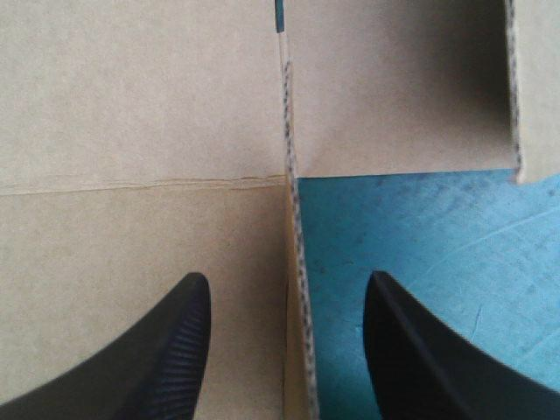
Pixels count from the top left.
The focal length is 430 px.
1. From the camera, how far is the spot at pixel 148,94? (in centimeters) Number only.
19.1
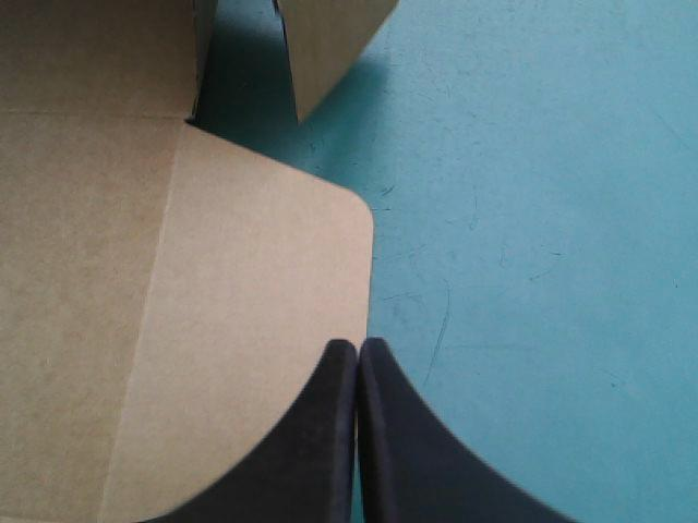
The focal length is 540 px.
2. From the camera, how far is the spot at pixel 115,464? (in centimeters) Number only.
21.2
